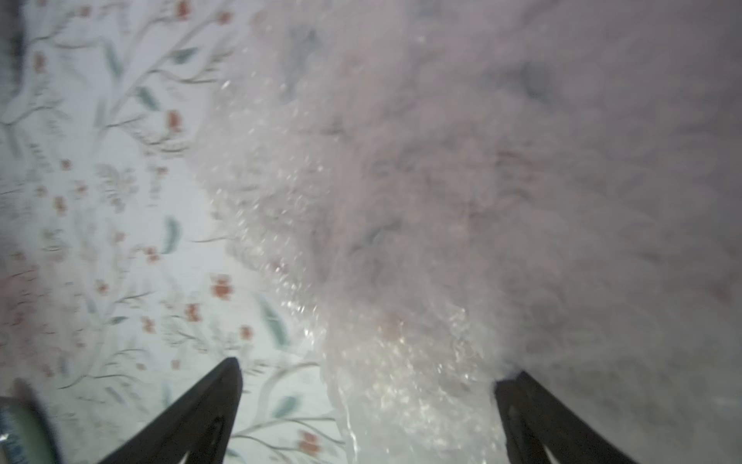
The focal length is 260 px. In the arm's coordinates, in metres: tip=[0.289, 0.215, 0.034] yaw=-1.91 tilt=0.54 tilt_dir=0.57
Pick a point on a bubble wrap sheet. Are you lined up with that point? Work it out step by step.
Bubble wrap sheet: at (470, 173)
Where the gripper would land: (391, 344)
Offset right in the picture: about 0.029 m
Offset up in the picture: about 0.069 m
Picture right, in the arm's axes = (cos(yaw), sin(yaw)) = (cos(-1.91), sin(-1.91)) = (-0.333, -0.943)
Picture up, in the arm's axes = (-sin(yaw), cos(yaw)) = (0.943, -0.333)
Move = offset right * picture right + offset up * picture up = 0.029 * (-0.333, -0.943) + 0.069 * (0.943, -0.333) = (0.055, -0.050) m
Target = tip + move = (0.289, 0.215) + (0.055, -0.050) = (0.344, 0.165) m
Distance to move = sqrt(0.055^2 + (-0.050)^2) = 0.074 m
Lined up (within 0.02 m)? 0.074 >= 0.02, so no
